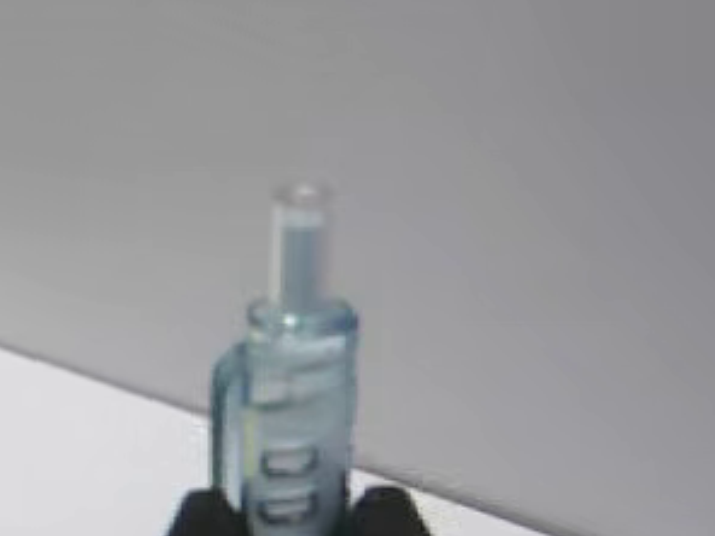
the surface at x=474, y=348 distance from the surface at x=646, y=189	71mm
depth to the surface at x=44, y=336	374mm
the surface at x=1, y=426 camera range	342mm
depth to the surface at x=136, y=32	281mm
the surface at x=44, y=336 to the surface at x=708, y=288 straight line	208mm
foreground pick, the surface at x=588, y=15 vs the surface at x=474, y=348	the surface at x=588, y=15
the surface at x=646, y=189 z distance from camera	257mm
